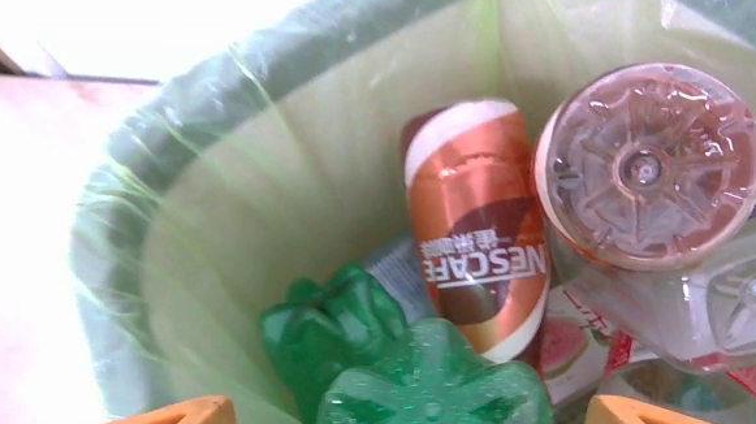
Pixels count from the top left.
After exchanging the two side halves of this picture, would the right half contain the part of the bin seen at x=253, y=178?
yes
If x were measured rightward from the left edge, which of the bottle seen at x=649, y=172 and the image centre would have the higher x, the centre or the object?
the object
